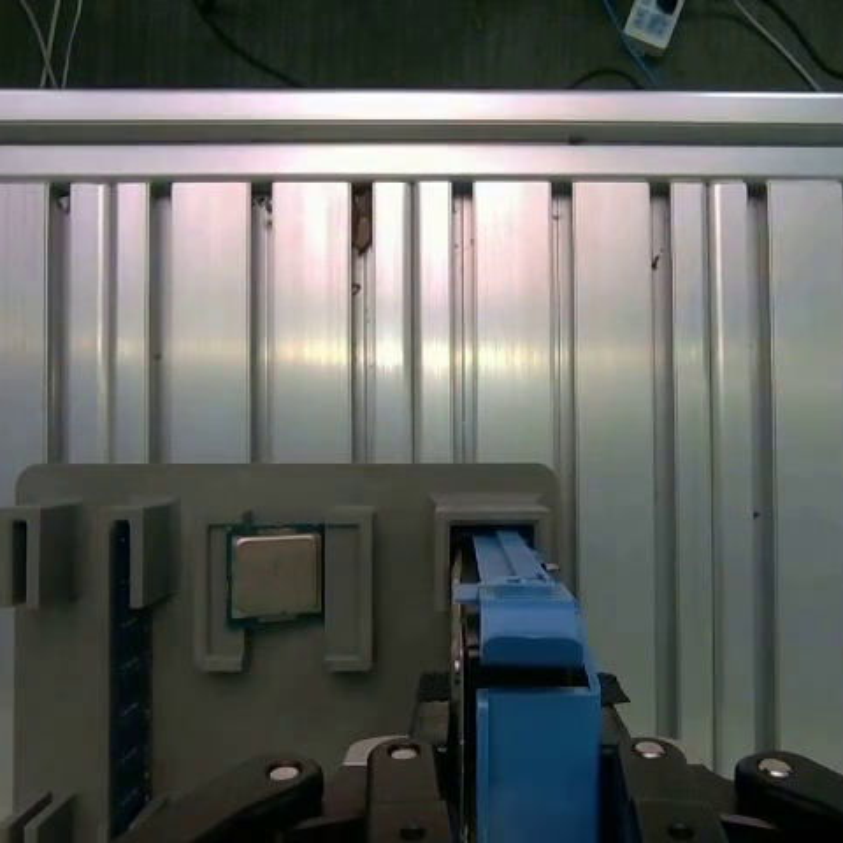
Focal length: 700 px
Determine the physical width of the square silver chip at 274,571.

31 millimetres wide.

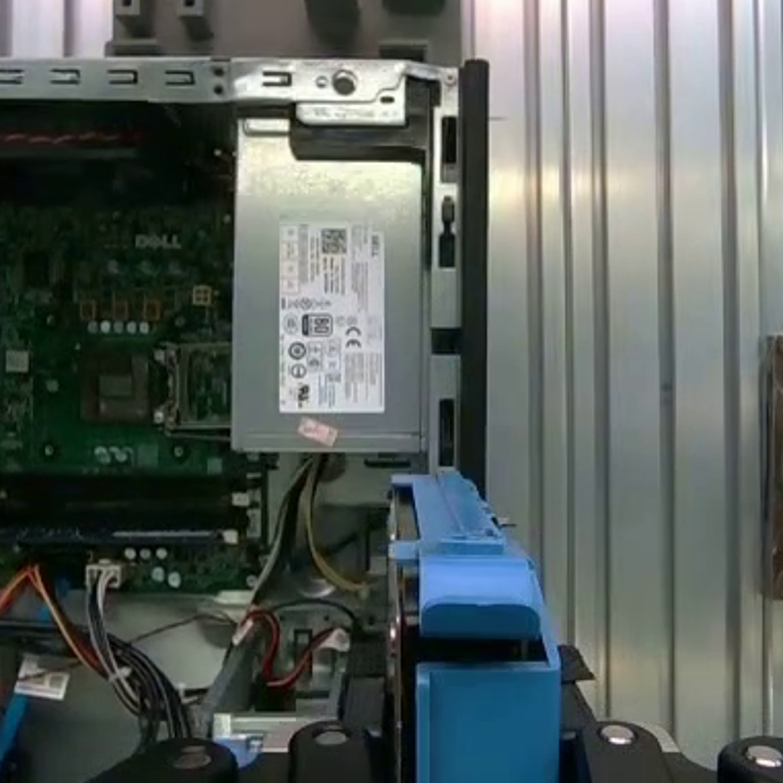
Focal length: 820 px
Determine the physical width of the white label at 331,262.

42 millimetres wide.

